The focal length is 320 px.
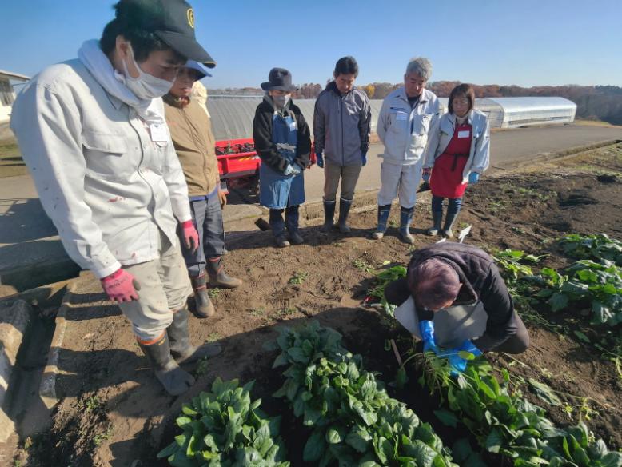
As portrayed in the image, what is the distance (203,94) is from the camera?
3.34 meters

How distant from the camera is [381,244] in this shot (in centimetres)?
440

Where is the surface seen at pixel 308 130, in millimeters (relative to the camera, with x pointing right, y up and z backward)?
(-34, 1241, -3893)

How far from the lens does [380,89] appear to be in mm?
28188

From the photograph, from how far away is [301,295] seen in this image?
333 cm

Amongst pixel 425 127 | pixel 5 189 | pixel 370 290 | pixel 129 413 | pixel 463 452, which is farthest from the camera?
pixel 5 189

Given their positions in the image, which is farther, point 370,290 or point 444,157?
point 444,157

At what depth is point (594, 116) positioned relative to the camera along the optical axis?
98.8ft

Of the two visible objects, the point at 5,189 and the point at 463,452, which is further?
the point at 5,189

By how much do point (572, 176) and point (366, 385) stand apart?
8.47 meters

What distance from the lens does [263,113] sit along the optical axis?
3.57 meters

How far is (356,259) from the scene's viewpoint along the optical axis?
4.00 meters

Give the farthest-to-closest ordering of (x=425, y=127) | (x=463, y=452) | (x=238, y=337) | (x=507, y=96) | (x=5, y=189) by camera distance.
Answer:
(x=507, y=96) → (x=5, y=189) → (x=425, y=127) → (x=238, y=337) → (x=463, y=452)

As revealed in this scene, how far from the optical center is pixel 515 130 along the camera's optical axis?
1880 centimetres

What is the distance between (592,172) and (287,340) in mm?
9605

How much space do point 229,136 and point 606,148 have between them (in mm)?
13437

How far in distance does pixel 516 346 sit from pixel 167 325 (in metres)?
2.53

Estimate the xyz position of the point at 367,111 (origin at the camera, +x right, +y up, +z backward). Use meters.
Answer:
(0.72, 1.56, -4.11)

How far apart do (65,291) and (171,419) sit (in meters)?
2.13

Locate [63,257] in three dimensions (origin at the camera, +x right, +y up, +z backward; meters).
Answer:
(-3.01, -0.30, -3.92)

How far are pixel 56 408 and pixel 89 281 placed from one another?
1492 millimetres

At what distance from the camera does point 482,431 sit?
1901 millimetres

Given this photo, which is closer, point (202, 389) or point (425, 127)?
point (202, 389)
